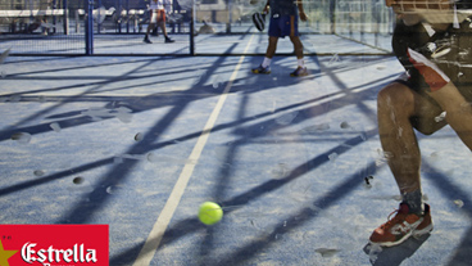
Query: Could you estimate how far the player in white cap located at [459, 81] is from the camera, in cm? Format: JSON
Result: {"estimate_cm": 248.2}
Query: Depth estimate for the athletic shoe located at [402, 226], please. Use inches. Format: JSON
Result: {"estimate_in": 121.5}
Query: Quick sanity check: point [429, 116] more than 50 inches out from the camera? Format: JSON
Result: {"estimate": true}
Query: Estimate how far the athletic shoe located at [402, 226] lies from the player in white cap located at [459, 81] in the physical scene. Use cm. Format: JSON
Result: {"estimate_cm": 82.5}
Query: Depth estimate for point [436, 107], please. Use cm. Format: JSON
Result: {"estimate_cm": 257.0}
